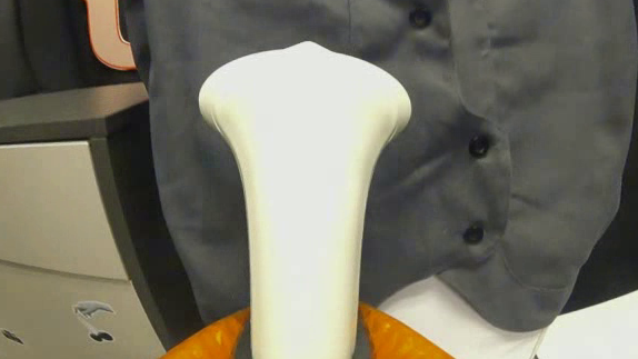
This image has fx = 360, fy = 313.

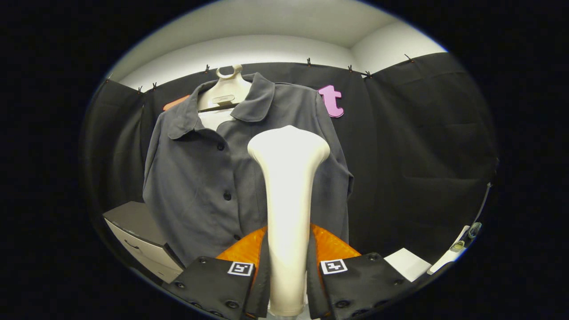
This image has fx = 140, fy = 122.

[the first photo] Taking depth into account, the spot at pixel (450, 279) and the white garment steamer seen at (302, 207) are 227 mm apart.
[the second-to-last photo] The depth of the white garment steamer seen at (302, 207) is 123 mm.
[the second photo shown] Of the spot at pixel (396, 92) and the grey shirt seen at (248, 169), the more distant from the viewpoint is the spot at pixel (396, 92).
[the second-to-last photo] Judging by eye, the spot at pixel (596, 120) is 245 mm from the camera.
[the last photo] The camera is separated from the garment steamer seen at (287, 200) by 114 mm.
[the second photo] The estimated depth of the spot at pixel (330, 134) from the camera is 246 mm.
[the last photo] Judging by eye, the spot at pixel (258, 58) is 824 mm from the camera.
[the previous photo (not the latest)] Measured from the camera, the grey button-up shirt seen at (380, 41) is 227 mm away.
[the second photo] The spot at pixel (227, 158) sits 228 mm from the camera.
